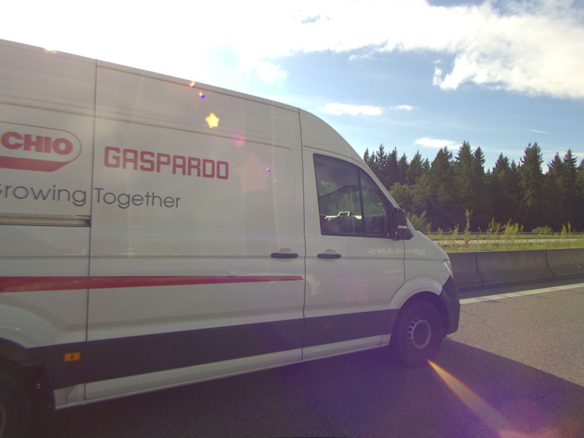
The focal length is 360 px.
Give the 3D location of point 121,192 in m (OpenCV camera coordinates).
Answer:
(-1.15, -0.17, 2.51)

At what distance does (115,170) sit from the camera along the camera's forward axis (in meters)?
2.50

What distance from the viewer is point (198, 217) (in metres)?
2.71

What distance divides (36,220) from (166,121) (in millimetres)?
1026

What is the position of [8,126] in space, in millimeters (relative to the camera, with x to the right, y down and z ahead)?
(-1671, -523, 2239)

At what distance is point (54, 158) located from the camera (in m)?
2.35

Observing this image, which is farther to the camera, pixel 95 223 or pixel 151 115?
pixel 151 115

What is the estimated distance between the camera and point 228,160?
116 inches

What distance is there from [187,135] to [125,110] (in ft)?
1.42

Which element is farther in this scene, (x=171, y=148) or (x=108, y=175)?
(x=171, y=148)

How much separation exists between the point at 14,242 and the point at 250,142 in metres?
1.67

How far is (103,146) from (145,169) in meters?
0.29

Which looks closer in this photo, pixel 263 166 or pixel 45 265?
pixel 45 265

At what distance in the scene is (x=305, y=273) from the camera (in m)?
3.07

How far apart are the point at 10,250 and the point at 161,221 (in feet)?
2.76

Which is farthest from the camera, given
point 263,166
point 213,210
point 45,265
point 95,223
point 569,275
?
point 569,275

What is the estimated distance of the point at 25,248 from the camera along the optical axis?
2.20 meters

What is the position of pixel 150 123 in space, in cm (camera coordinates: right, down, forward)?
(-101, -65, 263)

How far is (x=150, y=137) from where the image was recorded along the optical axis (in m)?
2.63

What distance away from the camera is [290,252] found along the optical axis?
3.03 meters

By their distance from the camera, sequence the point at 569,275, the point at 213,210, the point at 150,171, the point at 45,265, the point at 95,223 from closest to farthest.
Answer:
the point at 45,265
the point at 95,223
the point at 150,171
the point at 213,210
the point at 569,275

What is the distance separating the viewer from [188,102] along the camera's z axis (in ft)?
9.16

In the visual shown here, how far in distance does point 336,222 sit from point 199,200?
1.26 meters
